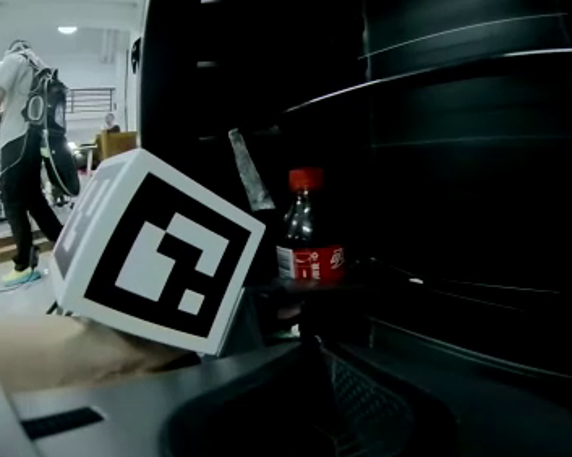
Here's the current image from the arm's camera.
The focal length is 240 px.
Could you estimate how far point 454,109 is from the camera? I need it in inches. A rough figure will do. 10 in.
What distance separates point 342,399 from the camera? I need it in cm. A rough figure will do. 9 cm.
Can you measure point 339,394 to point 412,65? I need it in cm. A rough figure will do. 38 cm.
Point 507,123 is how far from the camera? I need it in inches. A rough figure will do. 8 in.
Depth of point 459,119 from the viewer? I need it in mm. 241 mm.
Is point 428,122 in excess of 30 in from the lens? No.
